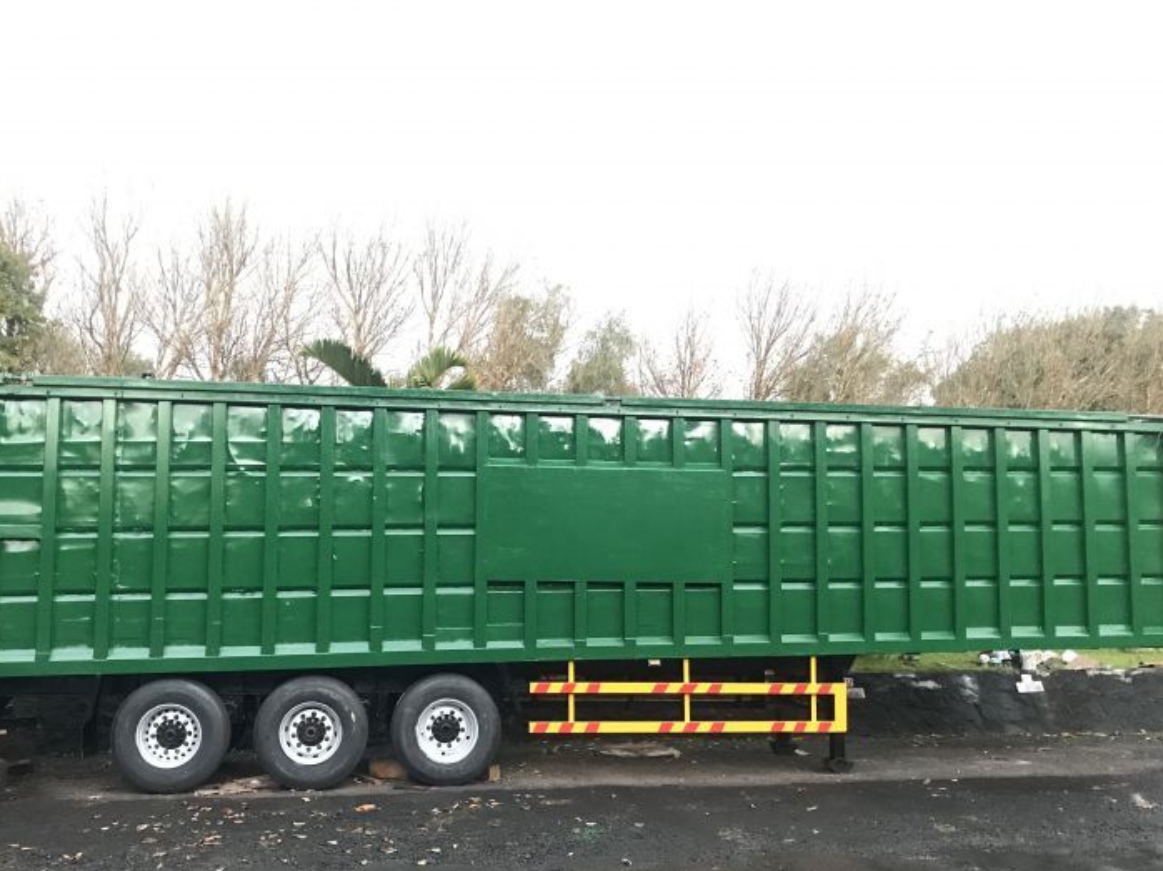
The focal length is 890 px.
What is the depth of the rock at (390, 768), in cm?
722.7
